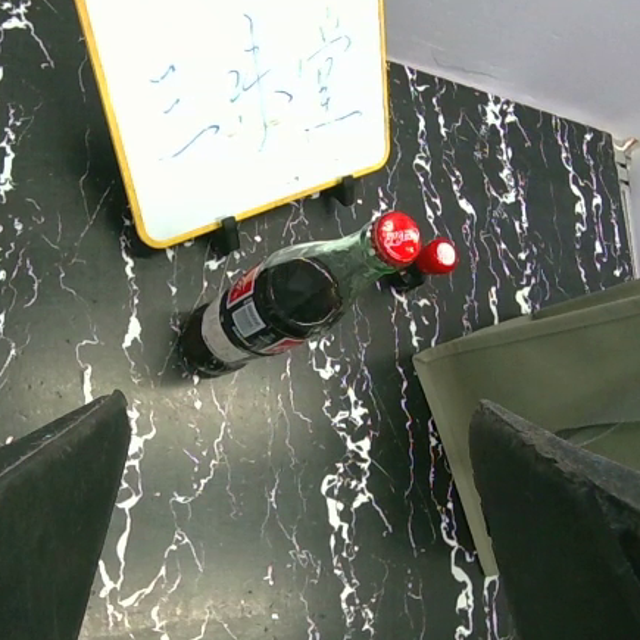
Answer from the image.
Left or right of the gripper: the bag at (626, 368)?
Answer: right
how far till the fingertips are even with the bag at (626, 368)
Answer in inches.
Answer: 7.0
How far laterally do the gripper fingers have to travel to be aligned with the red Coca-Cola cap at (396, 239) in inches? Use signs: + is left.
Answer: -1.8
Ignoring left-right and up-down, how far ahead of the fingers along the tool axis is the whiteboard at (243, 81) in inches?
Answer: 15.5
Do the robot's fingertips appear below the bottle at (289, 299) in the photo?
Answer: yes
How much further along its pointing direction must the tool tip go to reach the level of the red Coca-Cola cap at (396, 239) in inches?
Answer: 5.1
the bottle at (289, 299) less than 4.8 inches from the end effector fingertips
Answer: no
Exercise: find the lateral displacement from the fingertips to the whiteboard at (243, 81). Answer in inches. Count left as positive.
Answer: 2.0
